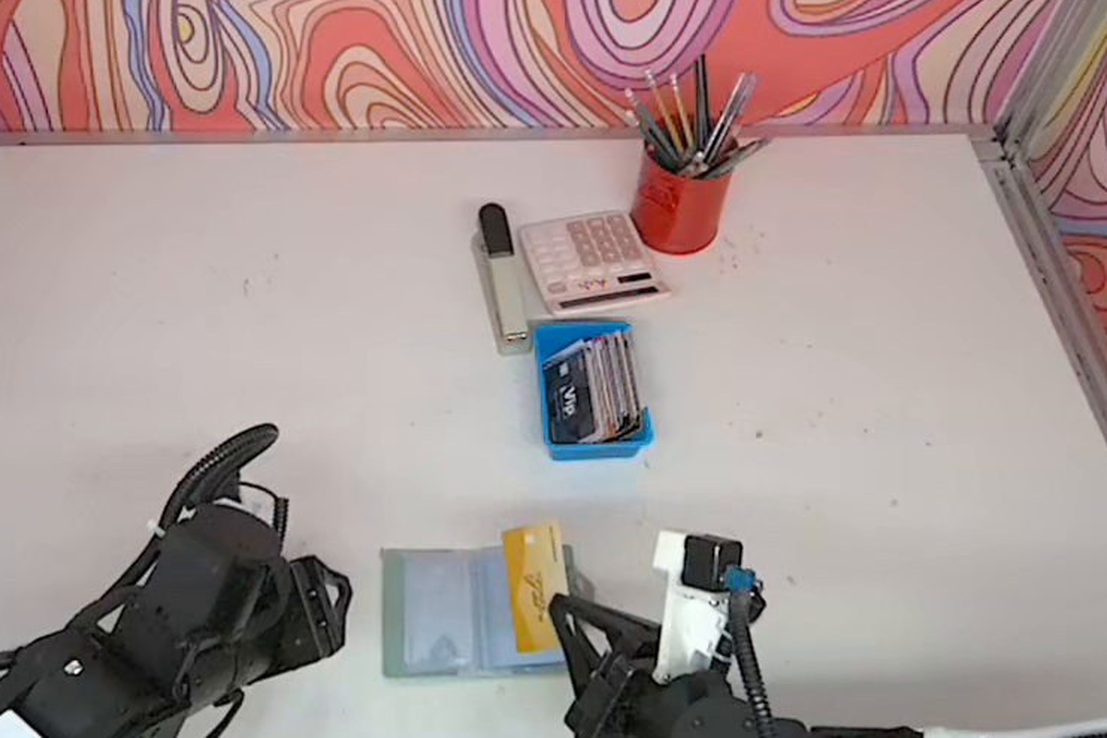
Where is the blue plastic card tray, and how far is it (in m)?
(552, 338), 1.030 m
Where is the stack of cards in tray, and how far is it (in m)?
(595, 399), 0.973 m
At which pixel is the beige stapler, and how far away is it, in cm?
(496, 235), 108.3 cm
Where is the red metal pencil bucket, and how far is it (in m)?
(680, 212), 1.107 m
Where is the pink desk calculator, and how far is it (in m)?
(590, 262), 1.104 m
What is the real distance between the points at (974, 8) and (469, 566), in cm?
79.7
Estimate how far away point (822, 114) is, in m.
1.28
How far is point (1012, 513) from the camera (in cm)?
95.6
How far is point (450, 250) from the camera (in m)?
1.13
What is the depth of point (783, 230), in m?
1.16
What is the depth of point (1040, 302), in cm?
110.5
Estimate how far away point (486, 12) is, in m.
1.17
